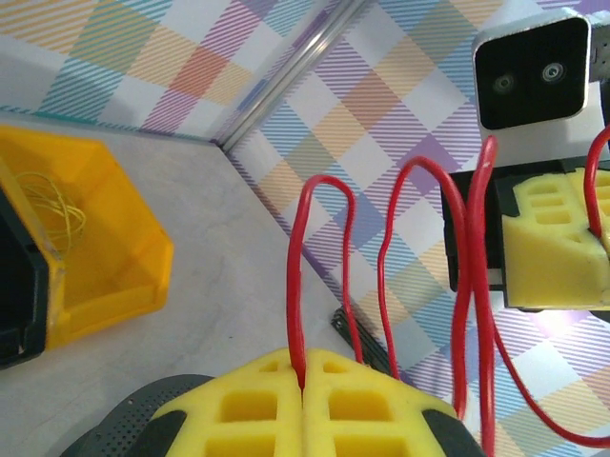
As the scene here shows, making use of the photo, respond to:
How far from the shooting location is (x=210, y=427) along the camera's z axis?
0.06 m

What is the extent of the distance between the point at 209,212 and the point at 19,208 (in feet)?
1.15

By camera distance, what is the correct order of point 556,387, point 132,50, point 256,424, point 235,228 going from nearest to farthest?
point 256,424, point 132,50, point 235,228, point 556,387

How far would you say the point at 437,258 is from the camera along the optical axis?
753mm

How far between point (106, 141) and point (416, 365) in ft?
2.34

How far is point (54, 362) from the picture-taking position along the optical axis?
0.960ft

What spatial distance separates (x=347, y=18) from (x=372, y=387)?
0.81 m

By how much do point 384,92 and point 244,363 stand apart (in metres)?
0.58

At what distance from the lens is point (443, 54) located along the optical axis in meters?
0.70

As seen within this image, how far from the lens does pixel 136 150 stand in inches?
22.40

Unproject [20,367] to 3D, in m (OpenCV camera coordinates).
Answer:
(-0.206, 0.102, 0.273)

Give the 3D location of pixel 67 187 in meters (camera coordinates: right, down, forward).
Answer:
(-0.243, -0.045, 0.389)

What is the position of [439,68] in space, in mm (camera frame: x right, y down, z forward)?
(267, -308, 708)

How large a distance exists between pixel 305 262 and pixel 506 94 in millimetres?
611

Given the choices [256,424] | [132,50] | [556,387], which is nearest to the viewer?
[256,424]

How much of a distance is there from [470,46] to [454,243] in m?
0.65

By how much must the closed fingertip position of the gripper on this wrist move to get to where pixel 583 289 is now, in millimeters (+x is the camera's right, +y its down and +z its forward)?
(85, -17, 18)

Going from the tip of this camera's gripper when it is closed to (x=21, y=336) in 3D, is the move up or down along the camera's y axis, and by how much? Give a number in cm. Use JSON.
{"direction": "down", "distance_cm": 3.7}

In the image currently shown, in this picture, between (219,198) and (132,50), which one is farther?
(219,198)

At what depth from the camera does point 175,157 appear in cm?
64.6

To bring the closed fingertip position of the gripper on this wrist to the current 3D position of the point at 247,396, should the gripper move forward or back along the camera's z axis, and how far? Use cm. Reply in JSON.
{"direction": "back", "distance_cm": 2.1}

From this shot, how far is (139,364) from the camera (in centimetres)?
34.5

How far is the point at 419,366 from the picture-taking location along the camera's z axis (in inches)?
30.95

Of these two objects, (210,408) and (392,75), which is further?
(392,75)

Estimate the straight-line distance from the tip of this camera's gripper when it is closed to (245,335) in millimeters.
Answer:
405

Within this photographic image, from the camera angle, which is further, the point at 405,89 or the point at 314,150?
the point at 314,150

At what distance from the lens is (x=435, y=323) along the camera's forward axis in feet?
2.51
